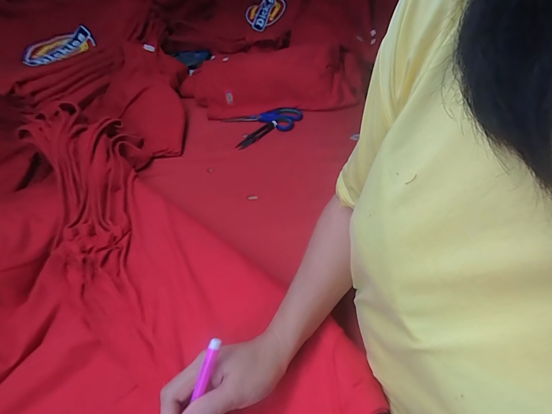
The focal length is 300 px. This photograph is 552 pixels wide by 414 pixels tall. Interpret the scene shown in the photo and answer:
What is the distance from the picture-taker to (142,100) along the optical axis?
26.57 inches

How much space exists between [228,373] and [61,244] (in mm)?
343

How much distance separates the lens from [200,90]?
743 mm

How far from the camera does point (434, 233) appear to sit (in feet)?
0.631

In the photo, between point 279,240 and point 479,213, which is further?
point 279,240

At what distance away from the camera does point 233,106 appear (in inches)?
28.19

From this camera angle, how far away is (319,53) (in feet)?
2.365

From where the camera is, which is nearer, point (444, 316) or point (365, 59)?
point (444, 316)

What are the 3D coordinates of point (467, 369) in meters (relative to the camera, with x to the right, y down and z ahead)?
(0.112, 0.095, 0.174)

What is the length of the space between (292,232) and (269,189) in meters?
0.102

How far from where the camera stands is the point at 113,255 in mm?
434

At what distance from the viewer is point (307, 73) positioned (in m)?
0.688

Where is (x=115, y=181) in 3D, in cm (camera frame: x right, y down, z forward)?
(-29.0, -4.6, 54.0)

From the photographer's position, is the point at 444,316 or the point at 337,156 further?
the point at 337,156

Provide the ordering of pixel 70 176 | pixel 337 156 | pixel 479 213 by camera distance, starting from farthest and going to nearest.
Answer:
pixel 337 156
pixel 70 176
pixel 479 213

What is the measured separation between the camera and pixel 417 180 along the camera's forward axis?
0.202 meters

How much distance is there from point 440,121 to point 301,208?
354 millimetres

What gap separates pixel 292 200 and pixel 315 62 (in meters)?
0.366

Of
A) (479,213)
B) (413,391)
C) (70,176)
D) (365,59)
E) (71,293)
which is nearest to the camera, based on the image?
(479,213)

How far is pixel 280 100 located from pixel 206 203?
1.044ft

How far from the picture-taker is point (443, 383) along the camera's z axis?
0.615 feet

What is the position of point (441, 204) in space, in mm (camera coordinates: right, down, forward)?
(104, -1, 189)

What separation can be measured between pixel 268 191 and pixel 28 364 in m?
0.411
